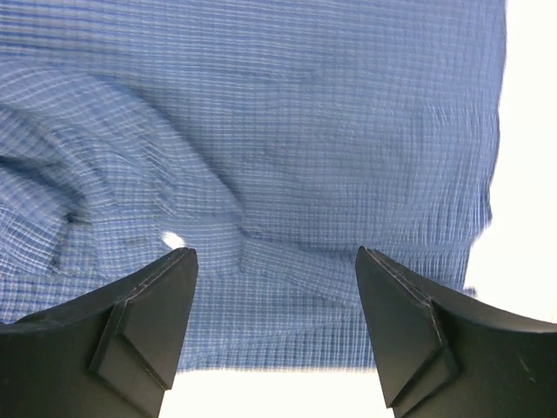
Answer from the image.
[INFO] direct distance the small white button @ <172, 239>–the spot at <388, 166>: 197 millimetres
[INFO] the spot at <463, 374> camera distance: 65 millimetres
[INFO] the small white button @ <172, 239> range from camera: 286 millimetres
[INFO] real distance the spot at <190, 203> to the spot at <463, 374>: 247 millimetres
